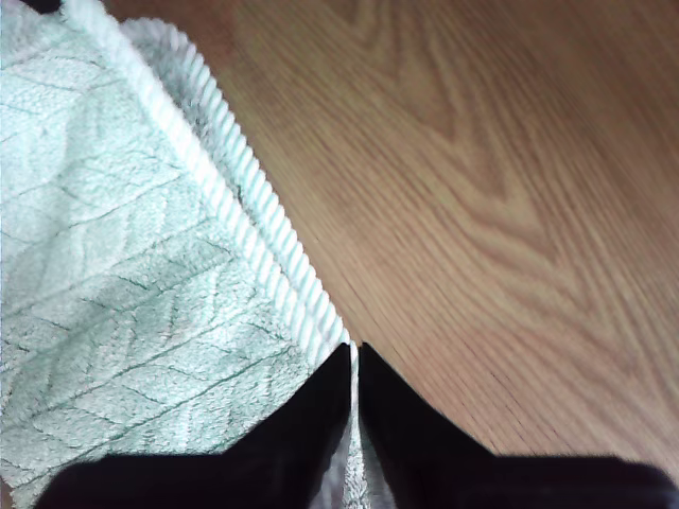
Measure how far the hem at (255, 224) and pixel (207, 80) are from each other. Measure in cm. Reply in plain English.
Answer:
From the hem at (255, 224) to pixel (207, 80) it is 7.0 cm.
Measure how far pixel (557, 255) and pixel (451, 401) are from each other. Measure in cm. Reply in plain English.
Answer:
From pixel (557, 255) to pixel (451, 401) it is 7.8 cm.
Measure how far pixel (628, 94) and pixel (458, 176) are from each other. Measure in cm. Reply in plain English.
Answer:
From pixel (628, 94) to pixel (458, 176) it is 8.9 cm.
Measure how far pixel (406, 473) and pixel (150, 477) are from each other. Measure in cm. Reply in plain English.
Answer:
From pixel (406, 473) to pixel (150, 477) it is 3.7 cm.
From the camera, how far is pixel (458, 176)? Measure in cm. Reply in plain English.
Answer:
From the lens, pixel (458, 176) is about 21.5 cm away.
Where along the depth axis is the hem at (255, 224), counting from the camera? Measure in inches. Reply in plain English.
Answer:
The hem at (255, 224) lies at roughly 8.0 in from the camera.
